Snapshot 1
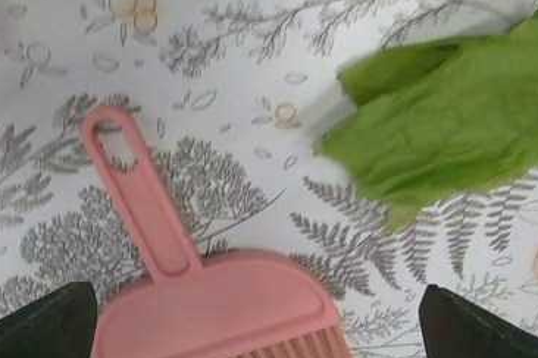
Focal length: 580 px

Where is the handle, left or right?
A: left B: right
A: left

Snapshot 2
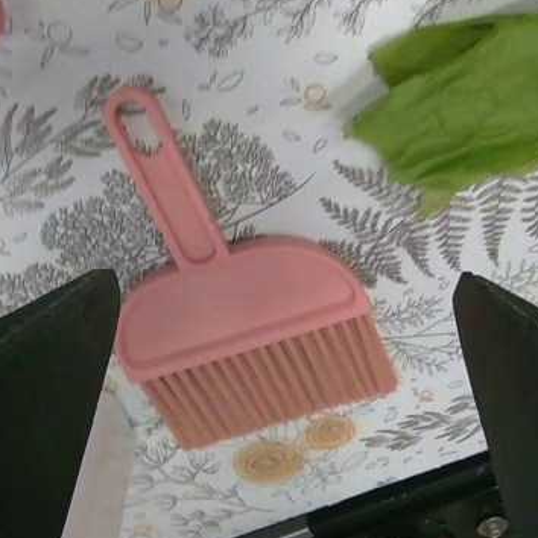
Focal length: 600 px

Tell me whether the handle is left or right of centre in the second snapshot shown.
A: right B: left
B: left

